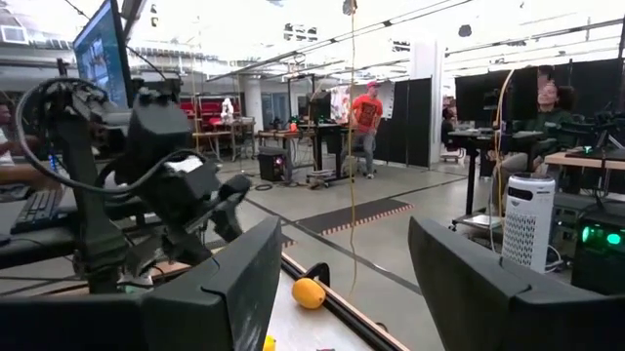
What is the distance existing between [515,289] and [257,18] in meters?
5.357

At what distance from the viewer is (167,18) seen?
4.448 meters

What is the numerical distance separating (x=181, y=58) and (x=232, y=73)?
0.824m

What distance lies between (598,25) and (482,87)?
2.989 m

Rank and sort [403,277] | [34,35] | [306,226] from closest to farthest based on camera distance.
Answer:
[403,277] < [306,226] < [34,35]

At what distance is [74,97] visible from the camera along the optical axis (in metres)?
0.524

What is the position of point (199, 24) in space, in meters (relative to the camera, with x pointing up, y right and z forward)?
(2.296, -1.753, 4.739)

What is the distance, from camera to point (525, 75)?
221.9cm

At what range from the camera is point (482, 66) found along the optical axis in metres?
4.981

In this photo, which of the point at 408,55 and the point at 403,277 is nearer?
the point at 403,277

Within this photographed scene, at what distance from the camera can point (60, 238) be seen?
83.5cm

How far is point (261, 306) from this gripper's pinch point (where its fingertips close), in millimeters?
40

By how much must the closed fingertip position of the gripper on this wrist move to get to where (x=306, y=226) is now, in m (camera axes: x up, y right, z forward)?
(-0.470, -0.117, 3.093)

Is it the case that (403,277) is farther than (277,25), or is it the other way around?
(277,25)

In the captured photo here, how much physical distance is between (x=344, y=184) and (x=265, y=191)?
1.261 m

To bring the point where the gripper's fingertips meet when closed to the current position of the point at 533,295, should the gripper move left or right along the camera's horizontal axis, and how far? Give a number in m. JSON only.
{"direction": "right", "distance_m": 0.029}

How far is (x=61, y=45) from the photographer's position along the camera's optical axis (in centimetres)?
448.6

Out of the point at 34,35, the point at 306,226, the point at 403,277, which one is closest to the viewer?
the point at 403,277

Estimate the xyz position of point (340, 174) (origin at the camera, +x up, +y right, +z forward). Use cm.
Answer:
(6.2, 36.8, 499.2)

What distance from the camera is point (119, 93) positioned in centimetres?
92.5

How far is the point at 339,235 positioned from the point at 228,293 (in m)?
2.958

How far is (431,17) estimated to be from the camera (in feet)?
15.615

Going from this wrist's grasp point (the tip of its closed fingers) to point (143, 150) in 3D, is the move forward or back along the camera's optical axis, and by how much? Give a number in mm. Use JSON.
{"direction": "forward", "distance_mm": 263}

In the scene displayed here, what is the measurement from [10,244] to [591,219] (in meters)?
2.389

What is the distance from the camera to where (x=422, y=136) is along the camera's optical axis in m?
5.231

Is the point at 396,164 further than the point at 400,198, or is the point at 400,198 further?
the point at 396,164

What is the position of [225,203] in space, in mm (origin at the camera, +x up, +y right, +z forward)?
(-35, -126, 436)
